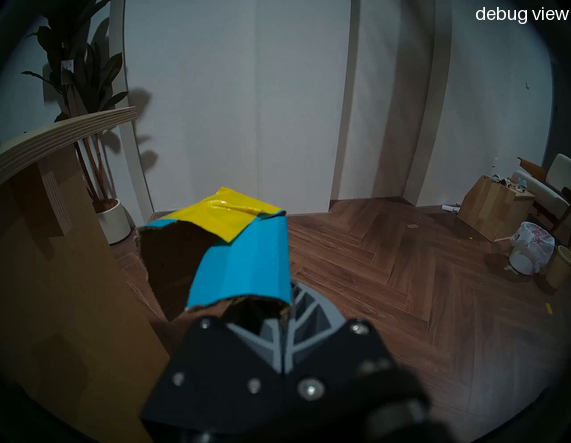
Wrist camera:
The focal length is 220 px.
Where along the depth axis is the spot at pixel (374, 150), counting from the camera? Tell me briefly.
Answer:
The depth of the spot at pixel (374, 150) is 5.4ft.
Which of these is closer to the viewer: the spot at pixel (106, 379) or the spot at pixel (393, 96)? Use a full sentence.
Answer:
Of the spot at pixel (393, 96) and the spot at pixel (106, 379), the one nearer the lens is the spot at pixel (106, 379).
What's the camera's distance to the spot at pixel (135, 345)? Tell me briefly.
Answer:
The scene depth at the spot at pixel (135, 345) is 1.2ft.
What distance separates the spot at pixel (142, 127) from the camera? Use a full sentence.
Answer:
The distance between the lens and the spot at pixel (142, 127) is 4.2ft.
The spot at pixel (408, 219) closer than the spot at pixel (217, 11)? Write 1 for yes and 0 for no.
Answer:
0
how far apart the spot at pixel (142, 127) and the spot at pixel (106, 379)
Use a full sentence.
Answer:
Between the spot at pixel (142, 127) and the spot at pixel (106, 379), the distance is 4.8ft.
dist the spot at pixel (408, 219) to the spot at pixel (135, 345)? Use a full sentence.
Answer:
The 3D distance between the spot at pixel (408, 219) and the spot at pixel (135, 345) comes to 5.6ft.
